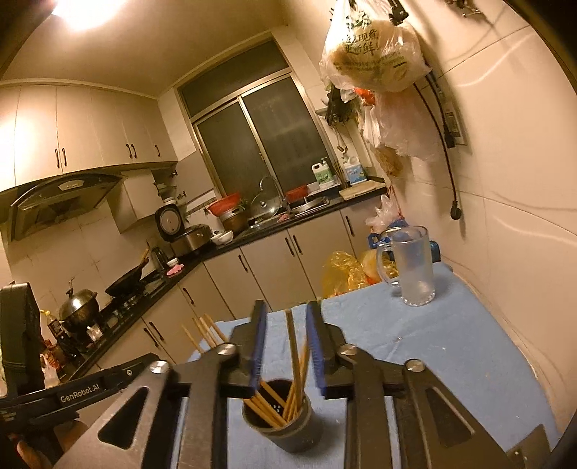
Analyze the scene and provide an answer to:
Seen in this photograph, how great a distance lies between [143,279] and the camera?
5.166 ft

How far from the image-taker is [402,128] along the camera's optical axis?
469 mm

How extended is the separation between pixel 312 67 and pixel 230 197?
4.614 feet

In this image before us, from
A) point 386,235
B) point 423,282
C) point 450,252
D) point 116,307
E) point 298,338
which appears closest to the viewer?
point 423,282

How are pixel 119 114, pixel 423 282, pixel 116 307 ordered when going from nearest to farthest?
1. pixel 423 282
2. pixel 116 307
3. pixel 119 114

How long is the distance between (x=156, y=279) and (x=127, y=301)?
441mm

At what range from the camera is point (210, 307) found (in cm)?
156.2

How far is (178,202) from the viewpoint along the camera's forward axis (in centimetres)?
206.7

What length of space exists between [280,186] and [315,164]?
14.91 inches

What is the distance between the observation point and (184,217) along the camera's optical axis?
2.127 metres

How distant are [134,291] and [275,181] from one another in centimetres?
147.6

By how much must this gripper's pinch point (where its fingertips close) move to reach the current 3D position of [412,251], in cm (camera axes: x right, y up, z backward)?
(23.6, 3.2, -23.2)

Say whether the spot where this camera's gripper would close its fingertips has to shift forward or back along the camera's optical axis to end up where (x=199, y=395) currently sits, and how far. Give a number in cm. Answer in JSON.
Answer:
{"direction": "back", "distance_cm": 7.5}

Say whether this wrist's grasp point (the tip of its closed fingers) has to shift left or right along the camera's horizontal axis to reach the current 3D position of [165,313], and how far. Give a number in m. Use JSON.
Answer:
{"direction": "left", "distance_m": 0.703}

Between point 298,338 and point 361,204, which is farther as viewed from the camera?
point 361,204

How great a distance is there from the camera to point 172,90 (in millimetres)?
1684

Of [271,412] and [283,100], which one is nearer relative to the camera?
[271,412]

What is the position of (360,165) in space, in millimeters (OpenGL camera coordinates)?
(591, 659, -1577)

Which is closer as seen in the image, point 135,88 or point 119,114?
point 119,114

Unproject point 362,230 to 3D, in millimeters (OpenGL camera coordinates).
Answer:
(506, 123, -1368)

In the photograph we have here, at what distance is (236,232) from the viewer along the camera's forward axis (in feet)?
5.972

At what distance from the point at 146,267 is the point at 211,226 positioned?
2.488ft

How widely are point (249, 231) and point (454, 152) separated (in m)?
1.520

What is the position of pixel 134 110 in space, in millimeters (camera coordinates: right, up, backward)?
(-1380, 1283, -1389)

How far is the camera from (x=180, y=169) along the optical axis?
195.7 cm

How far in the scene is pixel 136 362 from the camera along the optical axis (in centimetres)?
14.4

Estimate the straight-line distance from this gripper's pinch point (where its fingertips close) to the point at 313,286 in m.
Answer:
1.487
